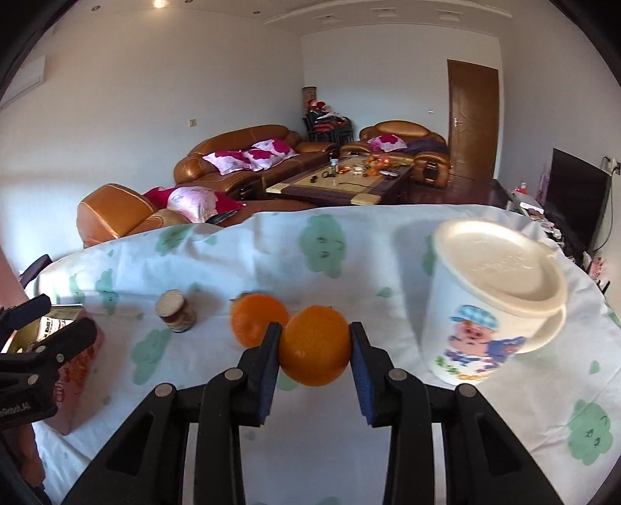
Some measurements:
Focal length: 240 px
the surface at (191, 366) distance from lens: 17cm
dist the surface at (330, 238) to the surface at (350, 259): 3cm
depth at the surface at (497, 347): 10cm
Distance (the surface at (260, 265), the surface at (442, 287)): 16cm
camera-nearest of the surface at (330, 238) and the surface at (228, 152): The surface at (330, 238)
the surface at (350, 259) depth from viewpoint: 22cm
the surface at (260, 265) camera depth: 22cm
